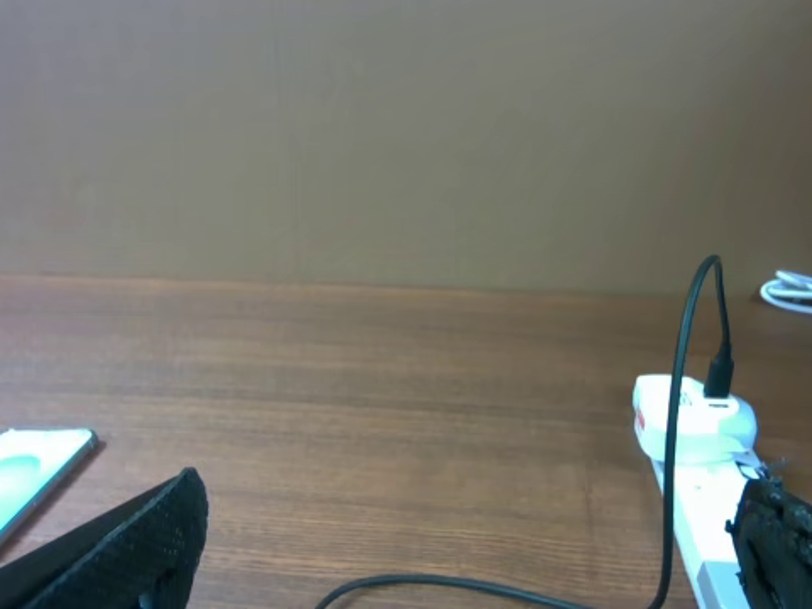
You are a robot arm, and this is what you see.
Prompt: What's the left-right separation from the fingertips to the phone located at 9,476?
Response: Just about 29.3cm left.

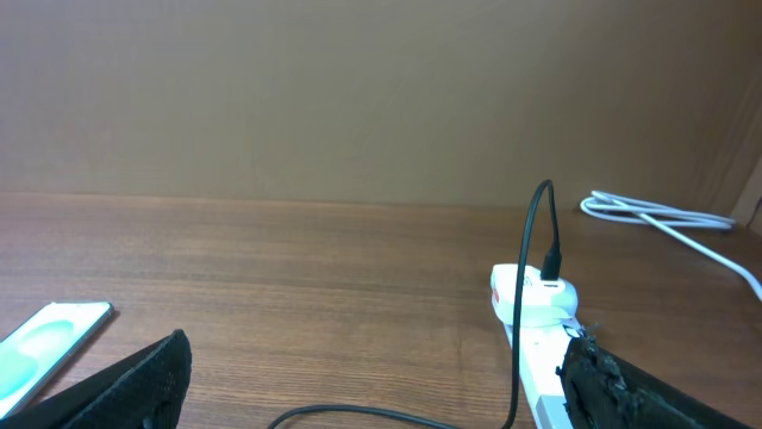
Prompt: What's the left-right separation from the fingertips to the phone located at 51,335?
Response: Just about 29.3cm left.

